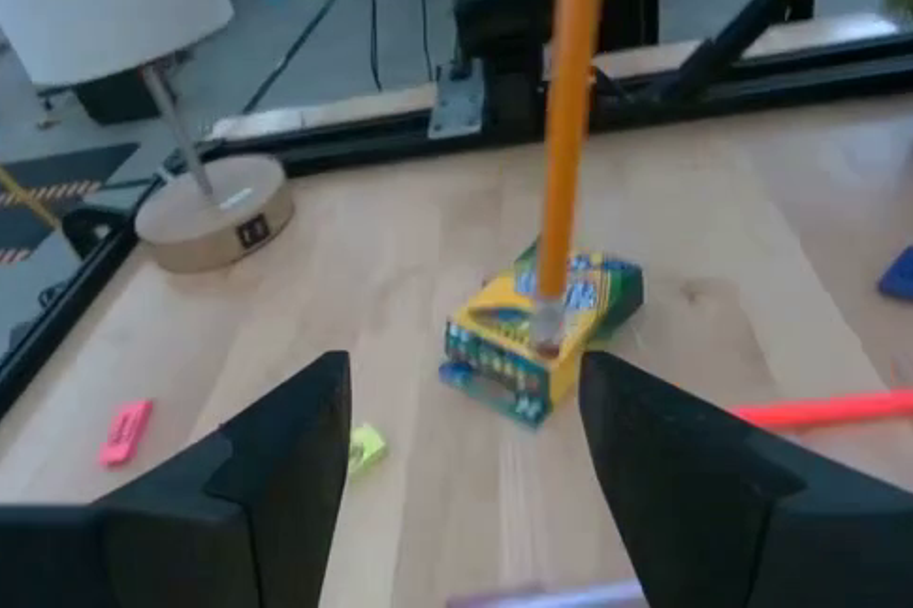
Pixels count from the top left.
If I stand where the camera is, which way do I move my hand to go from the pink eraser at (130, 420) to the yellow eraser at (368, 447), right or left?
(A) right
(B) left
(A)
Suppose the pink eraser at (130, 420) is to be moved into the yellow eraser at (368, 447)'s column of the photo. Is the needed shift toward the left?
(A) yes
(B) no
(B)
